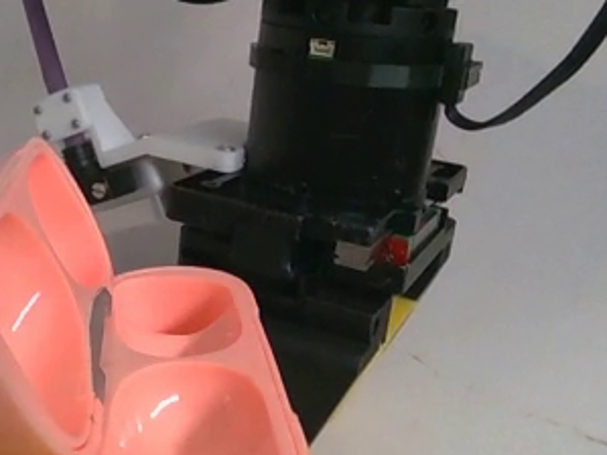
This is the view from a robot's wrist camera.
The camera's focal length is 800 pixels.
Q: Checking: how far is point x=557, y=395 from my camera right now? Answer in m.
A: Point x=557, y=395 sits about 0.343 meters away.
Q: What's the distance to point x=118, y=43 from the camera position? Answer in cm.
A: It's roughly 44.3 centimeters from the lens.
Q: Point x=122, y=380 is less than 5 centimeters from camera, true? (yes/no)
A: no
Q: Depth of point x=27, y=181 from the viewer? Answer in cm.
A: Roughly 8.9 centimeters from the viewpoint.
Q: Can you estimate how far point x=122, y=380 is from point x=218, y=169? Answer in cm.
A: 16.9 centimeters
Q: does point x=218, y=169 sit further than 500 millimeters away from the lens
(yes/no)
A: no
